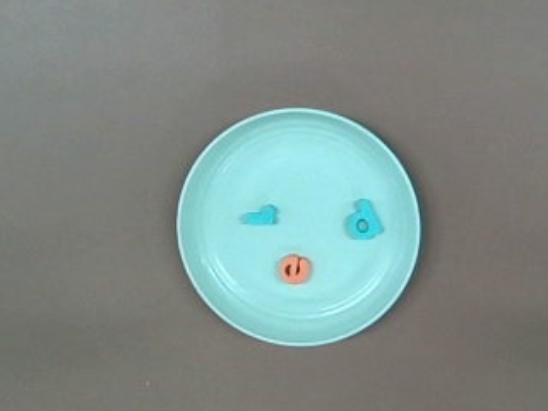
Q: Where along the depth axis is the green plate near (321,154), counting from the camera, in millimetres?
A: 547 mm.
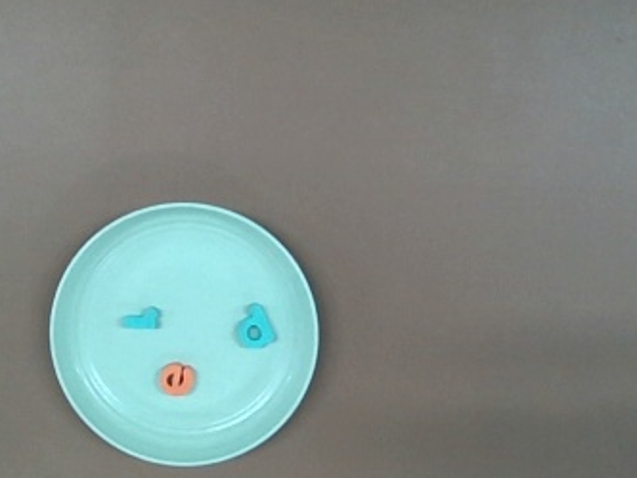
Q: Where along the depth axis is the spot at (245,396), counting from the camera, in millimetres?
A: 565 mm.
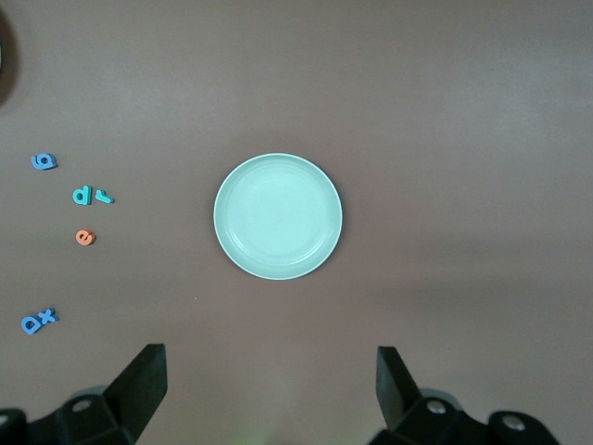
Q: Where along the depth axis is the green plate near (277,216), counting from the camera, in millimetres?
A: 574 mm.
